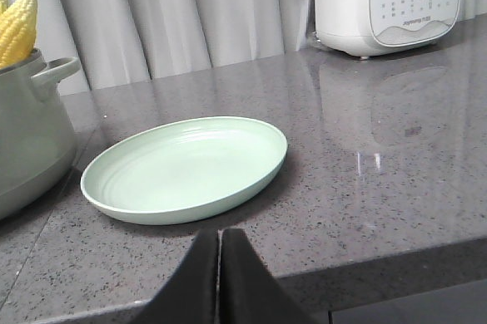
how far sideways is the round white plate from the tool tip I'd say 3.3 cm to the left.
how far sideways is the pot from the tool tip I'd say 18.1 cm to the left.
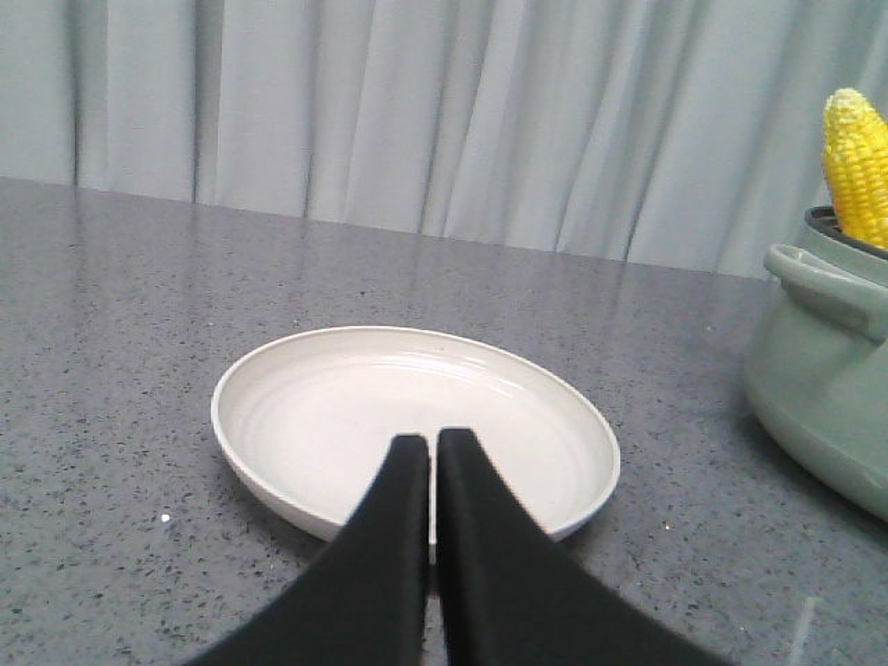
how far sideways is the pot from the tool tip I'd say 20.6 cm to the right.
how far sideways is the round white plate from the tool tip I'd say 5.8 cm to the left.
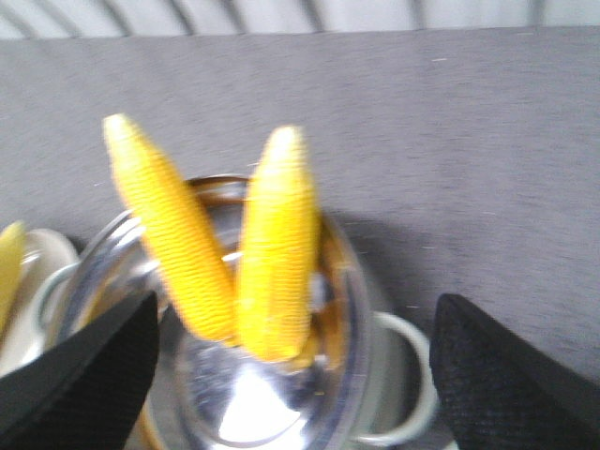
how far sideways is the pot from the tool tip I'd say 6.8 cm to the left.
